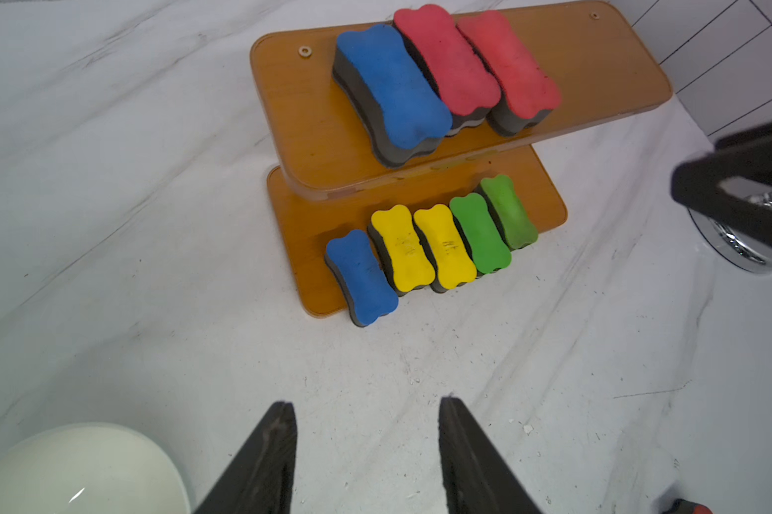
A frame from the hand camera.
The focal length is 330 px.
lateral and vertical gripper move to the white bowl near x=85, y=471 (inches; positive means right and down) ... (-6.9, 5.5)
remaining end effector advance to the blue eraser near x=349, y=256 (inches) ... 6.6
forward distance from the gripper tips along the gripper's axis to the white bowl near x=85, y=471 (inches) ... 2.4
lateral and vertical gripper move to the red eraser near x=465, y=84 (inches; positive means right and down) ... (2.2, -2.7)
